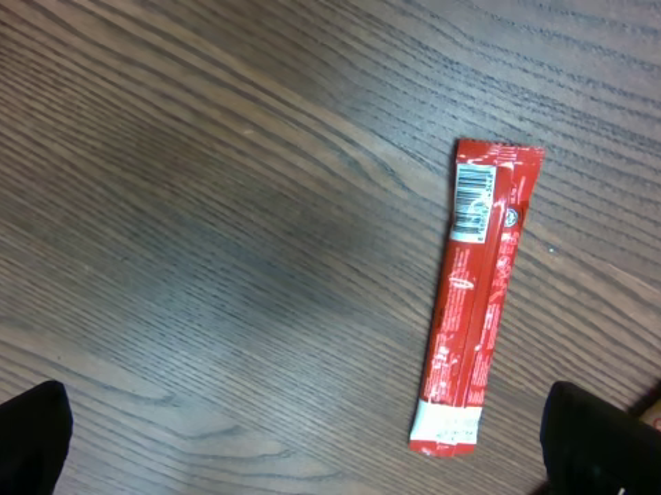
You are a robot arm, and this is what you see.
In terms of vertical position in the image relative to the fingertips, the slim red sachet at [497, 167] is further up.
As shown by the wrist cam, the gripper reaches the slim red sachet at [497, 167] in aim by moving up.
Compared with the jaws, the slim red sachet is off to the right.
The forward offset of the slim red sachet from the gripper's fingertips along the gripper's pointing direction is 113 millimeters.
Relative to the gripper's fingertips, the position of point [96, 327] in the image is higher.
